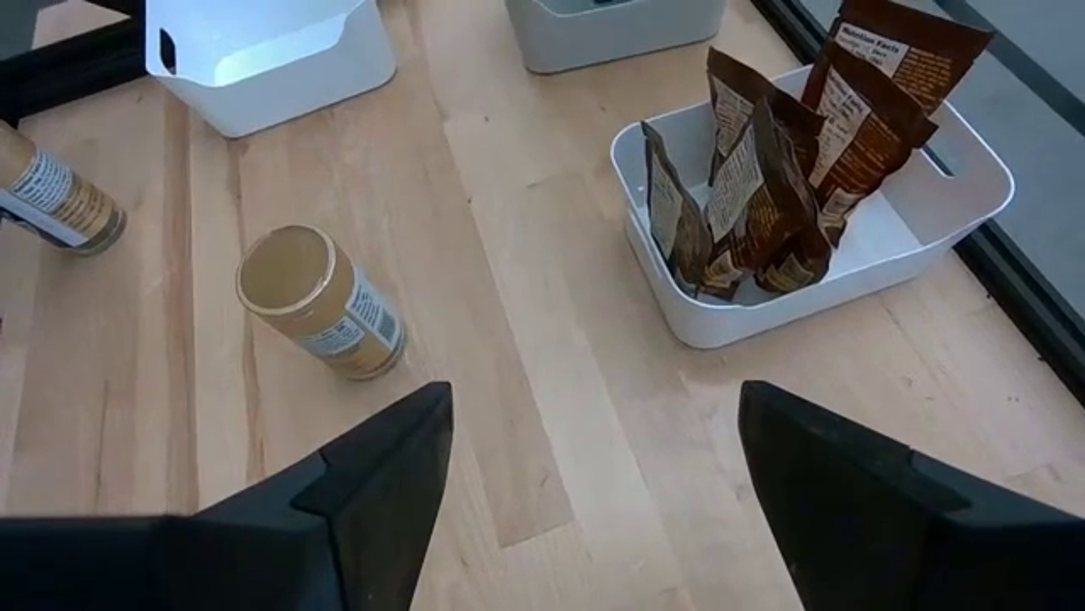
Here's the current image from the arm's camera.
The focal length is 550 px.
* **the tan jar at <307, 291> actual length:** 11.7 cm
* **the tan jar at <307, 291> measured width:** 5.4 cm
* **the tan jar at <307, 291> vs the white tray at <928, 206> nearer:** the tan jar
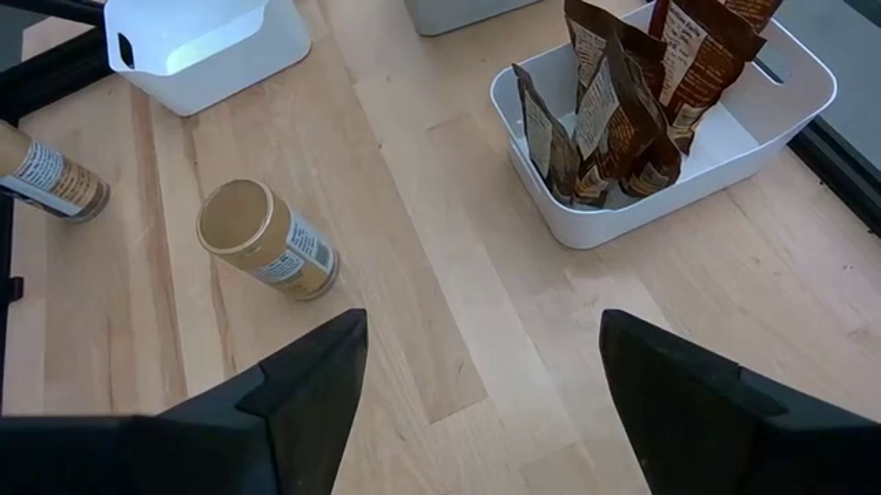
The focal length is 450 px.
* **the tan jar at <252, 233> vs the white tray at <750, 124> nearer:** the tan jar
